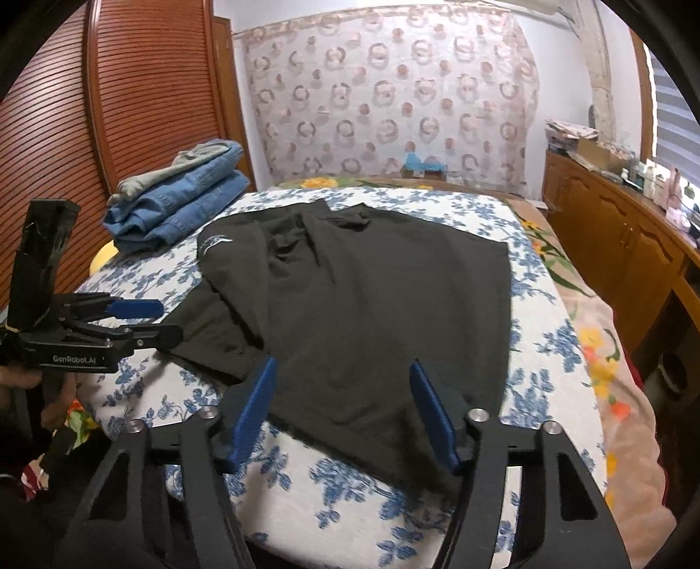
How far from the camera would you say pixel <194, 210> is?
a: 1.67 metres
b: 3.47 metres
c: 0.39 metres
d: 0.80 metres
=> c
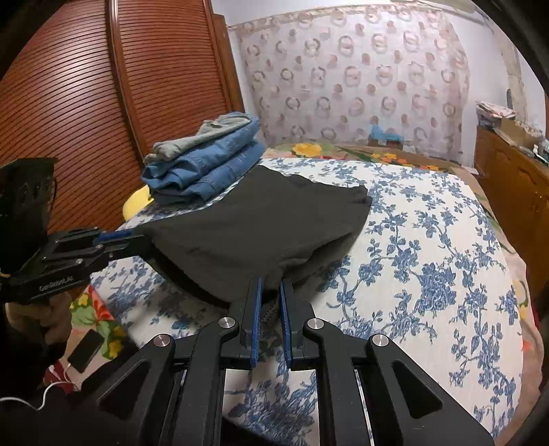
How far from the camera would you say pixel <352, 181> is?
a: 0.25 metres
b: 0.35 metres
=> b
